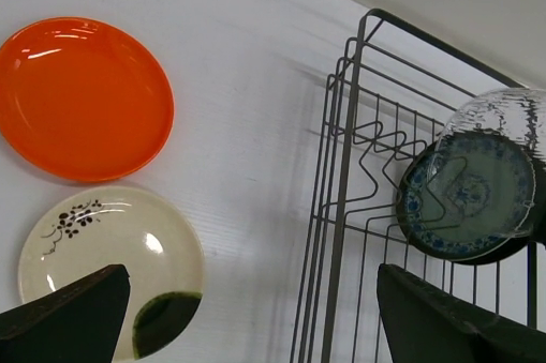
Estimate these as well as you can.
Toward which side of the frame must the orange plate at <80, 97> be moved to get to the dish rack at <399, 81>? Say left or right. right
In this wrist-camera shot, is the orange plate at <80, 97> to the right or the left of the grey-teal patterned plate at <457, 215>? left
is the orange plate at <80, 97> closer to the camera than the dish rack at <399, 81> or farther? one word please closer
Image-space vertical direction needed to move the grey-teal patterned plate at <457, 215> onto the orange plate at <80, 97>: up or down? up
